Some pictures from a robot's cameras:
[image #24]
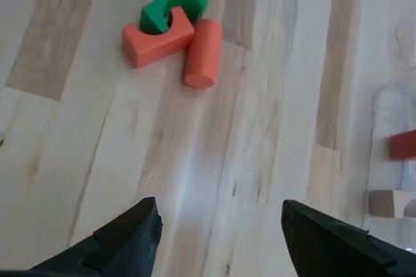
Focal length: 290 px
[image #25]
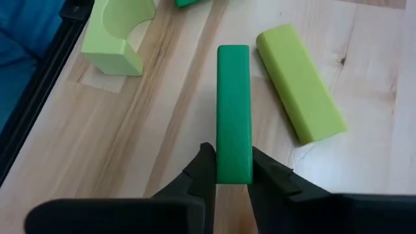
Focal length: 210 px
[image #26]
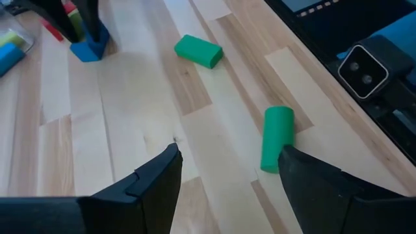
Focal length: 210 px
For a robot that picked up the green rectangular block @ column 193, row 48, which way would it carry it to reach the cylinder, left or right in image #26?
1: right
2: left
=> 1
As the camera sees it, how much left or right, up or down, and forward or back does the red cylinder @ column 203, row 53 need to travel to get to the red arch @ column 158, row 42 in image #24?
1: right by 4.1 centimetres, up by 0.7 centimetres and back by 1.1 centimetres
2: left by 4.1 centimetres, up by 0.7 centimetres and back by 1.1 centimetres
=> 2
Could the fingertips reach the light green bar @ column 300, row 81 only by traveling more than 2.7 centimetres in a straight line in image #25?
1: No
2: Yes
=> 2
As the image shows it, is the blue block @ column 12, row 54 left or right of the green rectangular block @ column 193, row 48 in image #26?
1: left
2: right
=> 1
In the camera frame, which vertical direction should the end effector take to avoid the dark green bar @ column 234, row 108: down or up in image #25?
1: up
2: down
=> 2
